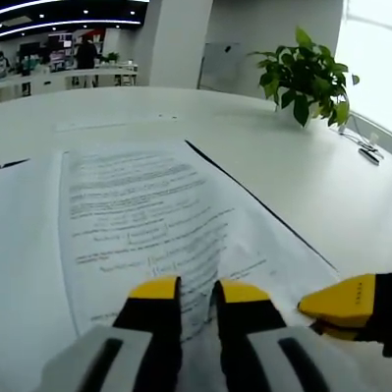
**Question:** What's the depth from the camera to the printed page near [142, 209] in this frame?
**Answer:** Approximately 17.0 cm

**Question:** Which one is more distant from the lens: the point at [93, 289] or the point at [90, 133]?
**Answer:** The point at [90, 133]

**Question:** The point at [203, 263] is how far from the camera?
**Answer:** Approximately 13.5 cm

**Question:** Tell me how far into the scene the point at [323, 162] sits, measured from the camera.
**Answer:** Approximately 39.3 cm

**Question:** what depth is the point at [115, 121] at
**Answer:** Approximately 38.6 cm

